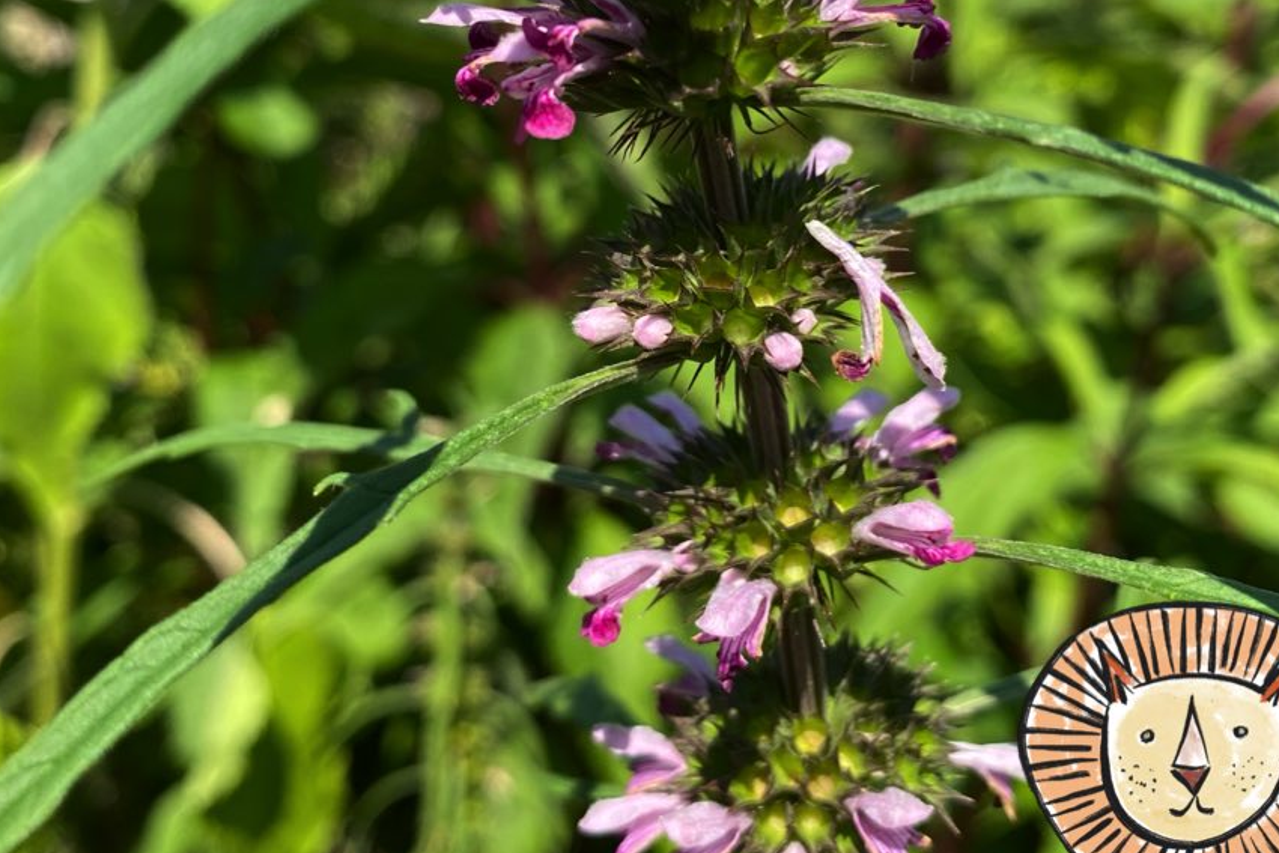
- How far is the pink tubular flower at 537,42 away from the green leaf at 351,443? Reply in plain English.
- The distance from the pink tubular flower at 537,42 to the green leaf at 351,443 is 3.4 cm.
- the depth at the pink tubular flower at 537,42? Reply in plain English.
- The camera's distance to the pink tubular flower at 537,42 comes out to 14.2 cm.
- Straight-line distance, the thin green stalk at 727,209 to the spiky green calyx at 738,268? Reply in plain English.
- The Euclidean distance from the thin green stalk at 727,209 to the spiky green calyx at 738,268 measures 0.5 cm.
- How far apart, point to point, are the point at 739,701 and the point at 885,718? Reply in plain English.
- The Euclidean distance from the point at 739,701 to the point at 885,718 measures 1.1 cm.
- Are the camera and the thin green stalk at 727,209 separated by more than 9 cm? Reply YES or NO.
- YES
